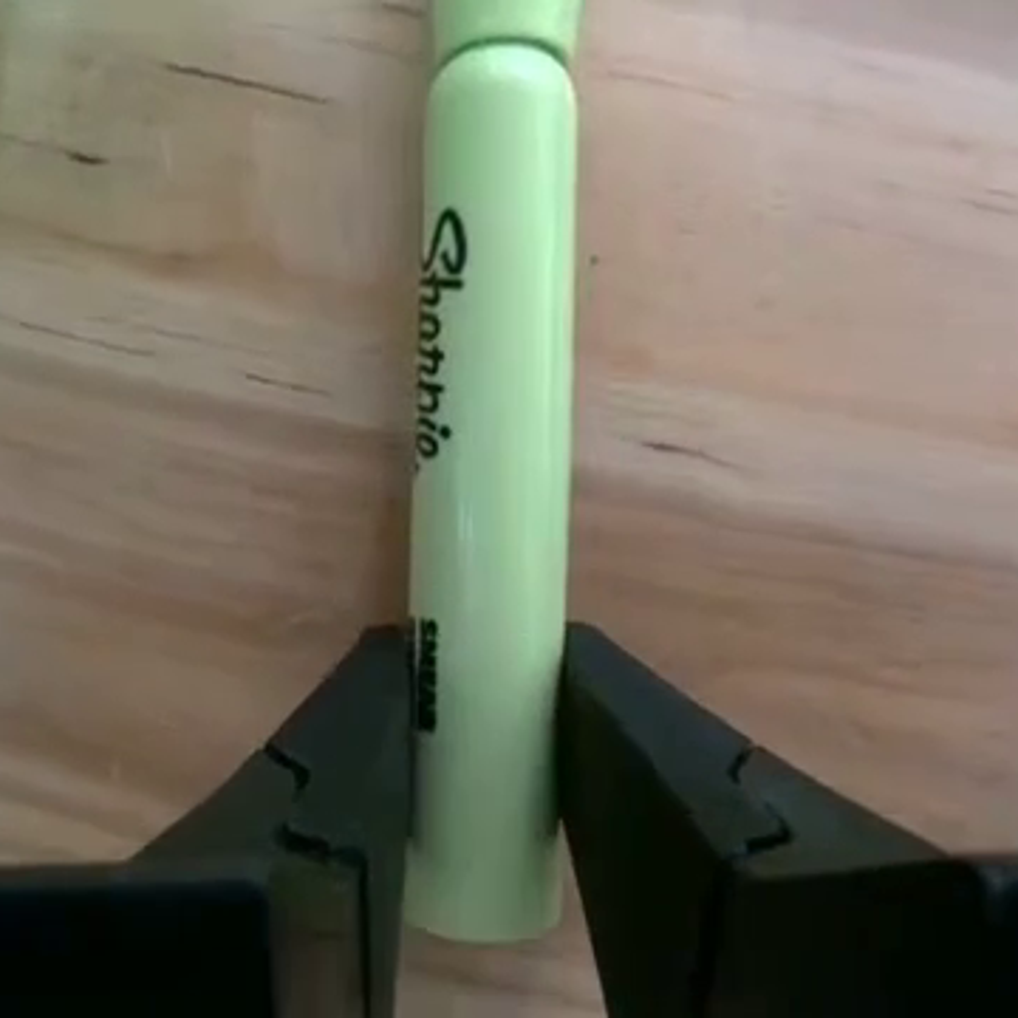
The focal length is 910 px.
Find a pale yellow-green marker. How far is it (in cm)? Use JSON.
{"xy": [499, 255], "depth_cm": 8.3}
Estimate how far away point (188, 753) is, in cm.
10.3
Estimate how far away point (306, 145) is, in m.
0.10
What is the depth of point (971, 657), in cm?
10.5
